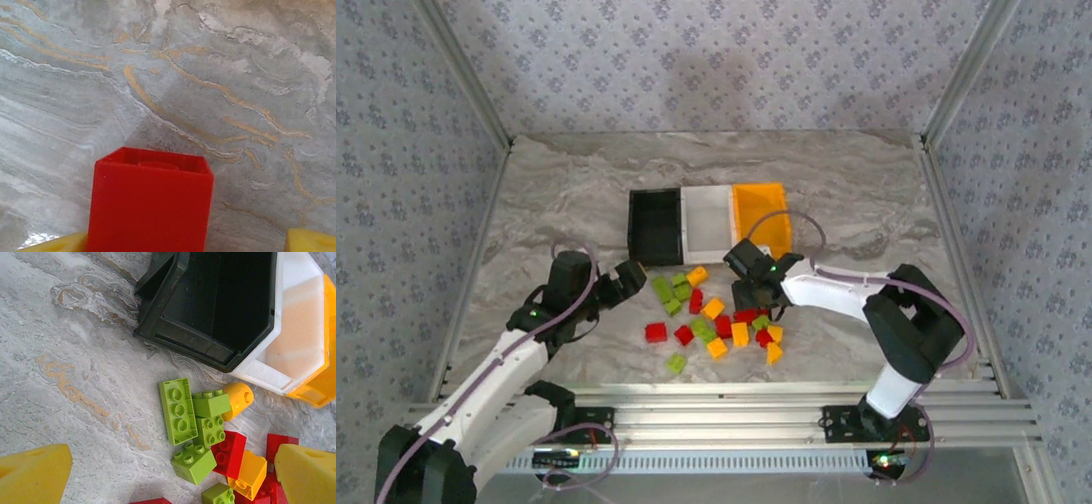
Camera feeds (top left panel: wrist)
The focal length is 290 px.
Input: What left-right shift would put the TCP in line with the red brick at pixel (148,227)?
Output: 11 millimetres to the left
